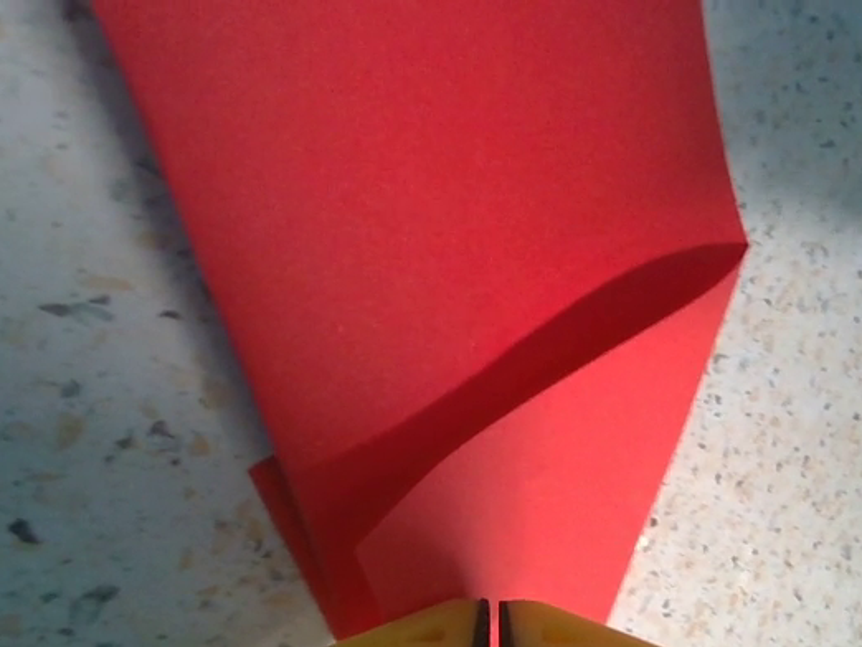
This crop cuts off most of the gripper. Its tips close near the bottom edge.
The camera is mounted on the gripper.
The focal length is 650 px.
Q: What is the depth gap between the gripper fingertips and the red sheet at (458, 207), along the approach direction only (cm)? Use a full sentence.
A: Moving straight along its axis, the tool tip reaches the level of the red sheet at (458, 207) after 3.1 centimetres.
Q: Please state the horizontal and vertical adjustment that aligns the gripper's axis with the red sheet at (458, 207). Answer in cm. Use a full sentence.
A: The planar move that aligns the end effector with the red sheet at (458, 207) is 0.6 centimetres left and 5.4 centimetres up.
